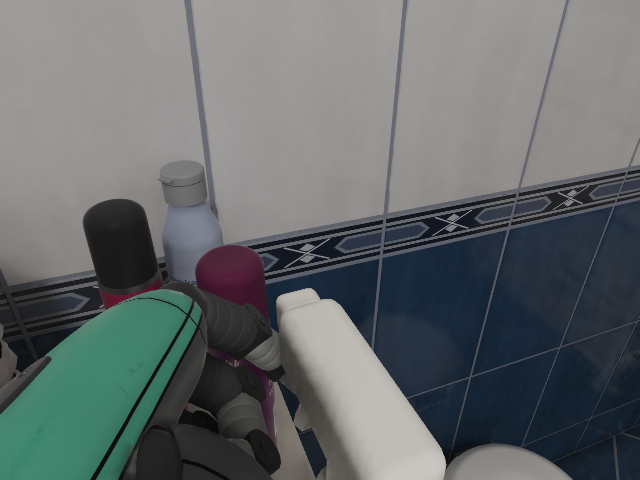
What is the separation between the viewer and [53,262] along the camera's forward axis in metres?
0.452

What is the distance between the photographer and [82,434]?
80 mm

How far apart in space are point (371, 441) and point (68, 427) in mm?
72

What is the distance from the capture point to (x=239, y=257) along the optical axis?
28.7 centimetres

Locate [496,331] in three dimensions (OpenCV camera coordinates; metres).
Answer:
(0.290, 0.150, 0.786)

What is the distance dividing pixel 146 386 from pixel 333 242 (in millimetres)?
471

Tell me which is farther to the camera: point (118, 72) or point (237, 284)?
point (118, 72)

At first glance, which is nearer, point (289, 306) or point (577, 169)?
point (289, 306)

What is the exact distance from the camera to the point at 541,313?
0.808 metres

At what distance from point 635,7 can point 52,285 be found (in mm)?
703

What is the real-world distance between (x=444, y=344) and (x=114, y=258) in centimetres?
57.9

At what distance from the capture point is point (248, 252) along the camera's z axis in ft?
0.956

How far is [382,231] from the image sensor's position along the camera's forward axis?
0.585m

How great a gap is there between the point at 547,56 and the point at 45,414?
0.601 metres

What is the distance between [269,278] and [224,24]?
0.274m

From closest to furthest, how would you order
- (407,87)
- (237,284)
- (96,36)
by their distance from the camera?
(237,284), (96,36), (407,87)

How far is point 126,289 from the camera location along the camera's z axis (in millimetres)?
306

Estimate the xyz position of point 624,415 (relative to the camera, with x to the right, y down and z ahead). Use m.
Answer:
(0.752, 0.433, 1.182)

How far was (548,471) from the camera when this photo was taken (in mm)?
771

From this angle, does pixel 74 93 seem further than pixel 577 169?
No

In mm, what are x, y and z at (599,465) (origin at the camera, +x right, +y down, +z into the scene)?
(675, 545, 1156)

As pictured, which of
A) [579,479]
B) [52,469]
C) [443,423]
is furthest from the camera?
[579,479]

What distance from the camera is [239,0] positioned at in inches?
15.62
